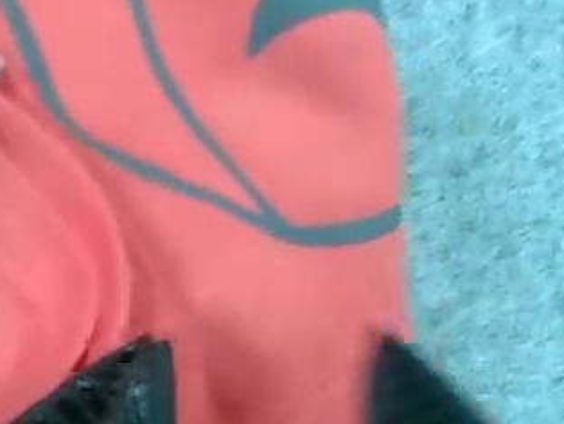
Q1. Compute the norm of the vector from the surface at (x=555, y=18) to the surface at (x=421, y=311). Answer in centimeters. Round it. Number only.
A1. 7

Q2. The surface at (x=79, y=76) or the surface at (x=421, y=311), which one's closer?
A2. surface at (x=79, y=76)

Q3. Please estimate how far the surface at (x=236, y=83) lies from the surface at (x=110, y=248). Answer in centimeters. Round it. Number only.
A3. 4

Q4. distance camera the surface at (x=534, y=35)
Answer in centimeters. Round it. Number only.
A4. 17

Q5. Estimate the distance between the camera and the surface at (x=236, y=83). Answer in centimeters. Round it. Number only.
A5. 15

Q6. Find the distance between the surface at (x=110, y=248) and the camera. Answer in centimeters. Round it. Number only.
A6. 14

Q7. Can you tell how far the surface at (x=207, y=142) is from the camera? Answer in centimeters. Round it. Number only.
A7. 15

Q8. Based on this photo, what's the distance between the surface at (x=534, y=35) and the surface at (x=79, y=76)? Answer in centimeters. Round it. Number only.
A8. 9

